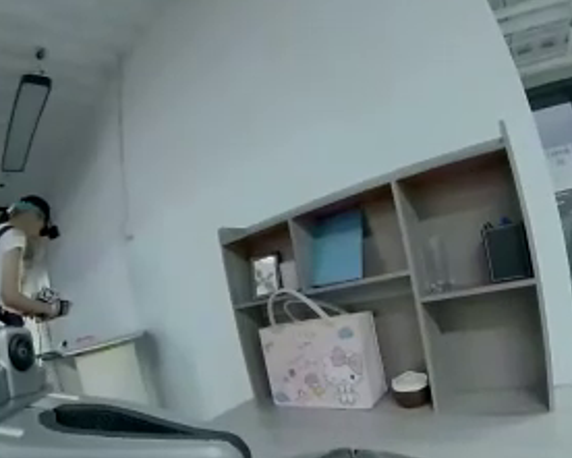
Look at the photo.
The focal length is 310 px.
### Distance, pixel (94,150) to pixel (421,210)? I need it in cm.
approx 243.6 centimetres

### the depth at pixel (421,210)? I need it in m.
Looks like 0.730 metres.

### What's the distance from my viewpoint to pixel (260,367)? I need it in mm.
Somewhere near 961 millimetres.

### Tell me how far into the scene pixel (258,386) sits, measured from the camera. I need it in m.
About 0.944 metres.

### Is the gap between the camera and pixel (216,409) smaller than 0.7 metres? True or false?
false

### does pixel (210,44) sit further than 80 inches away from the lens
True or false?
false

